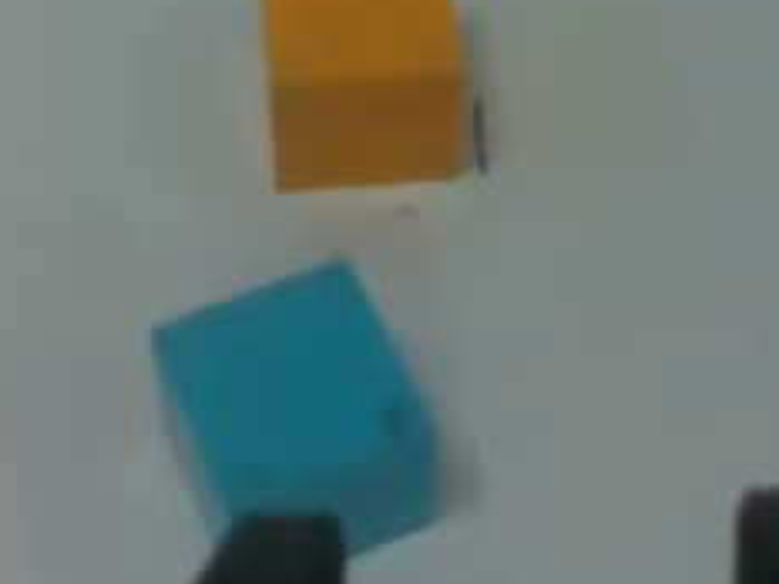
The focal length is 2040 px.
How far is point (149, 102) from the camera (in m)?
0.457
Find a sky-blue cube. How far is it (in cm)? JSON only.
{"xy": [293, 397], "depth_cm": 37.0}
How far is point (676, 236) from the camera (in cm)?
44.1
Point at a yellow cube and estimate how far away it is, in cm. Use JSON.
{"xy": [367, 85], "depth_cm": 41.8}
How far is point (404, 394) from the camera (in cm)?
37.3
